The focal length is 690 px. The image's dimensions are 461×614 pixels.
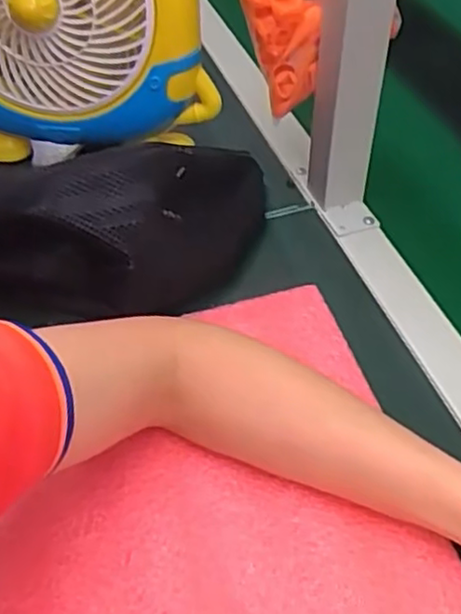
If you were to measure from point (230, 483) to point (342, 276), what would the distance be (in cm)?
20.3

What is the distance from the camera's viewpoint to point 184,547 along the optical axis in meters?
0.387

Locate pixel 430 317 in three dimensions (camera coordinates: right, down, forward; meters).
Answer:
(0.149, 0.007, 0.513)

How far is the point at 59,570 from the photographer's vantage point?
1.251 ft

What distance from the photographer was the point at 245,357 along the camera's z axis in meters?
0.405

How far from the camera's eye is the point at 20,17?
53.1 centimetres

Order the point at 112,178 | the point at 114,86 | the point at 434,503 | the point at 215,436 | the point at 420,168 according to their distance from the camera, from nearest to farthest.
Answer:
the point at 434,503
the point at 215,436
the point at 112,178
the point at 114,86
the point at 420,168

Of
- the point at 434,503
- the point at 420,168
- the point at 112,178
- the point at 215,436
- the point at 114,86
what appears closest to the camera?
the point at 434,503

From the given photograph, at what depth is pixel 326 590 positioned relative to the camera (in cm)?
36.9

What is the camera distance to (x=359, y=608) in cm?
36.2

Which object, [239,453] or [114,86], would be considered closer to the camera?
[239,453]

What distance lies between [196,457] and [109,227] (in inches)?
6.80

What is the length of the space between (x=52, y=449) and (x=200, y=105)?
14.89 inches

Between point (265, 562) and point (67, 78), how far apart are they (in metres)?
0.412

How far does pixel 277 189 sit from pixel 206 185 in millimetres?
115

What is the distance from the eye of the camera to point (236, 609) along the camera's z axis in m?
0.362

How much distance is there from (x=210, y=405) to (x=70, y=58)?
330 millimetres

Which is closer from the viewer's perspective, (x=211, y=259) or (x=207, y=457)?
(x=207, y=457)

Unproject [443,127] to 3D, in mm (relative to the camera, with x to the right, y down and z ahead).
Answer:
(259, -219, 828)

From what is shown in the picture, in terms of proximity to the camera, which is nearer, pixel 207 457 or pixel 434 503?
pixel 434 503

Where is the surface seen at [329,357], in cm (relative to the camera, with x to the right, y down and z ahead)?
(6.7, 3.4, 46.8)

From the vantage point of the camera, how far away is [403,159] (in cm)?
88.3

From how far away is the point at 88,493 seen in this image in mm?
411
